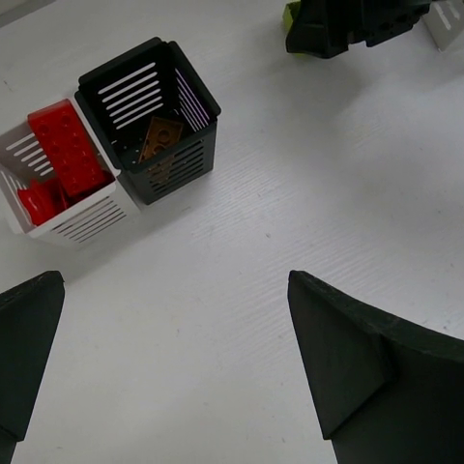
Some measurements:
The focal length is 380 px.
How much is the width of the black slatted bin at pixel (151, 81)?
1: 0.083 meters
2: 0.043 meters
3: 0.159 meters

1

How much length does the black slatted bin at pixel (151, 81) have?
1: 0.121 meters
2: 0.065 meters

1

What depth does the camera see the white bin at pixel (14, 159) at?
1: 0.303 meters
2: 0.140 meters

1

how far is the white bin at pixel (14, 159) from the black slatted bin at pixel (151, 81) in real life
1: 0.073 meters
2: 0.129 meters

2

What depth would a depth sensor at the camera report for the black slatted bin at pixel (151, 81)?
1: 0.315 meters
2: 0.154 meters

1

